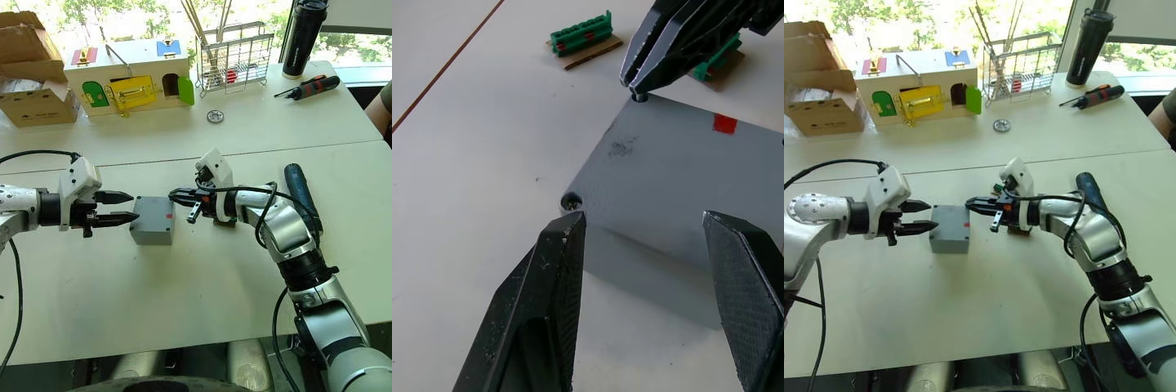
dist the grey lid located at (680, 177) to the spot at pixel (752, 169)? Roughly is fine.
=> Close to 3 cm.
How much farther from the viewer is the spot at pixel (444, 67) than the spot at pixel (619, 361)? Roughly is fine.
=> 10 cm more distance.
30 cm — is the spot at pixel (667, 306) closer than that to the camera?
=> yes
Depth estimate for the grey lid located at (680, 177), please. Roughly is fine.
=> It's roughly 12 cm from the lens.
